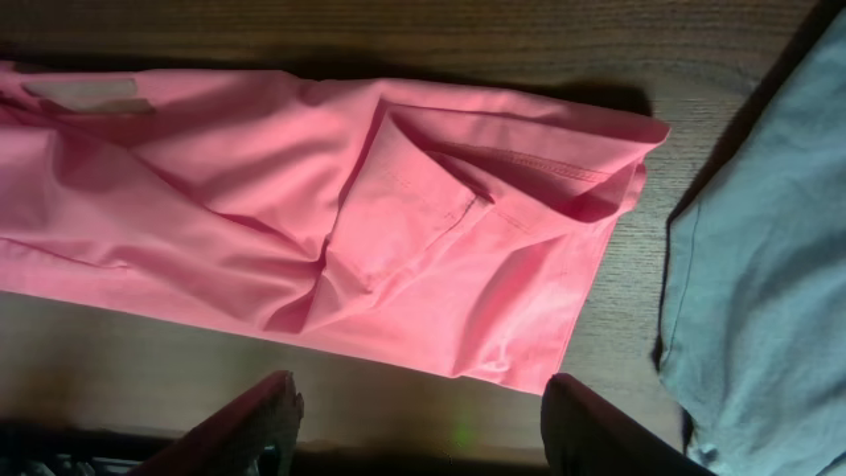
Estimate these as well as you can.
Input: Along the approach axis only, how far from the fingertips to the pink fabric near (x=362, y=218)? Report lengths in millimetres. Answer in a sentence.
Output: Counting only the direction the gripper points, the pink fabric near (x=362, y=218) is ahead of the jaw tips by 119 mm.
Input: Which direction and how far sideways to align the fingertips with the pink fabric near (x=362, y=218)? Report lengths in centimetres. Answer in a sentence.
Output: Relative to the jaws, the side-to-side position of the pink fabric near (x=362, y=218) is 2.8 cm left.
